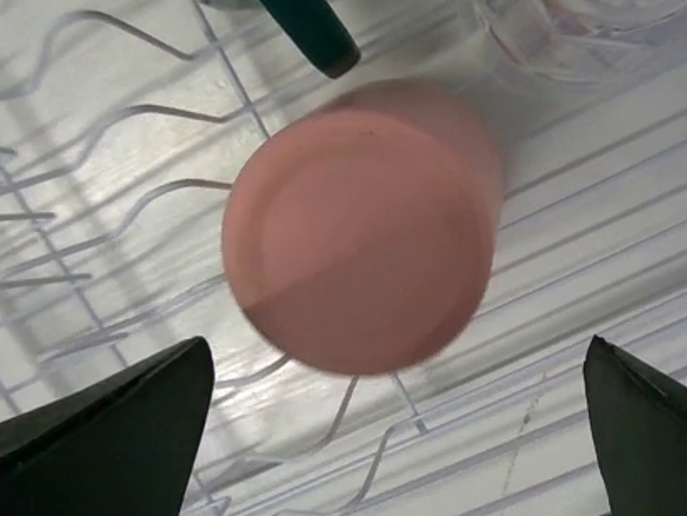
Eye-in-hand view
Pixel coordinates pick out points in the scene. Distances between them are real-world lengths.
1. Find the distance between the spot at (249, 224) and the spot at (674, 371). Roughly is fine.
9 in
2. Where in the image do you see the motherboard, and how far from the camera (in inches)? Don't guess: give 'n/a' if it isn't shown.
n/a
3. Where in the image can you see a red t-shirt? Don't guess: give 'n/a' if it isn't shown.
n/a
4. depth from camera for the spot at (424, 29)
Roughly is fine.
11 in
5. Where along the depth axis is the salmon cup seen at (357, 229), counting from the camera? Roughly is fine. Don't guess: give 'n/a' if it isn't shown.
6 in
